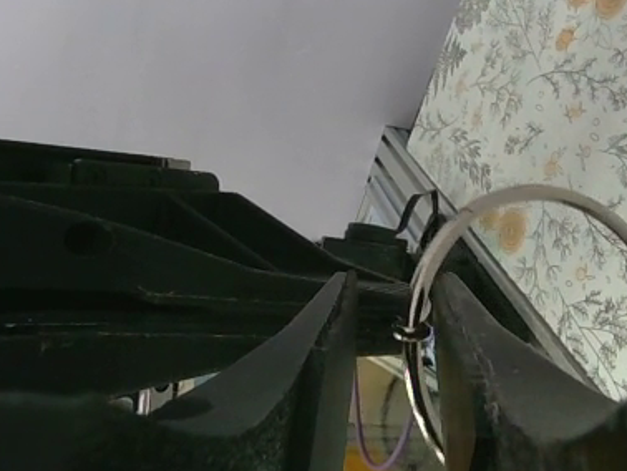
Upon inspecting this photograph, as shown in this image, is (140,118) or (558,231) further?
(140,118)

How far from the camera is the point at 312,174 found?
836 mm

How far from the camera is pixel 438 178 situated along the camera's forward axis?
26.17 inches

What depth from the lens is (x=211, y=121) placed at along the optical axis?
2.546ft

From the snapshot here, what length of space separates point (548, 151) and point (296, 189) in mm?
406

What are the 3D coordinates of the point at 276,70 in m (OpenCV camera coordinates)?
(-0.042, -0.192, 0.756)

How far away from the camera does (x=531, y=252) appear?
49.8 cm

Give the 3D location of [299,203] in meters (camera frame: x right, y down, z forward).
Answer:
(-0.016, -0.043, 0.853)

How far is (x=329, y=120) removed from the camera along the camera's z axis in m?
0.801

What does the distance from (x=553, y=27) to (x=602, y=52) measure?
0.075 meters

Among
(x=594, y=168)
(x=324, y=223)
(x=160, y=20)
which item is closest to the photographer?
(x=594, y=168)

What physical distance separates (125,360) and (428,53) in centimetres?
69.5

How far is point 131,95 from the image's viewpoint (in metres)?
0.744

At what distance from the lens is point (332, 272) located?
0.184 m

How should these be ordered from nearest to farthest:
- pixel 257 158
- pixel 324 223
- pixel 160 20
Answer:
pixel 160 20
pixel 257 158
pixel 324 223

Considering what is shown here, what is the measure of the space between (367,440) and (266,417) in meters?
0.705

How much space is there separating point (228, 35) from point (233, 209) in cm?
57.0

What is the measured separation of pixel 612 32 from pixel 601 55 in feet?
0.060

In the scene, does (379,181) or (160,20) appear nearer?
(160,20)

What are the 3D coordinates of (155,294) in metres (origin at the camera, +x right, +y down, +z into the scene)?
(-0.035, 0.013, 0.152)

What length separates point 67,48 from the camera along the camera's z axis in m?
0.708

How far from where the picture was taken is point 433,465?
1.972 ft

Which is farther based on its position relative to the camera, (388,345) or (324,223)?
(324,223)
